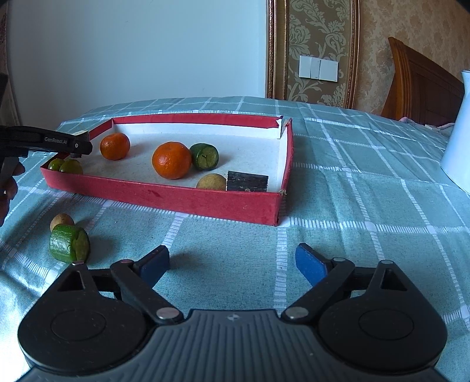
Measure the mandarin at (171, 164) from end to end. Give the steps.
Physical size ≈ 4.1 cm
Endpoints: (171, 141), (171, 179)
Apparent size = 179 - 141 = 38 px
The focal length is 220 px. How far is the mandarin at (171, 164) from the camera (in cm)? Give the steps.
Distance from the camera = focal length × physical size / apparent size = 220 × 4.1 / 38 = 23.7 cm
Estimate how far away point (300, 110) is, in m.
0.486
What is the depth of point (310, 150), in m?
0.308
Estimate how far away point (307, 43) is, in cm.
65.5
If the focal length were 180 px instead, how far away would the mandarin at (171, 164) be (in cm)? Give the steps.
Distance from the camera = focal length × physical size / apparent size = 180 × 4.1 / 38 = 19.4 cm
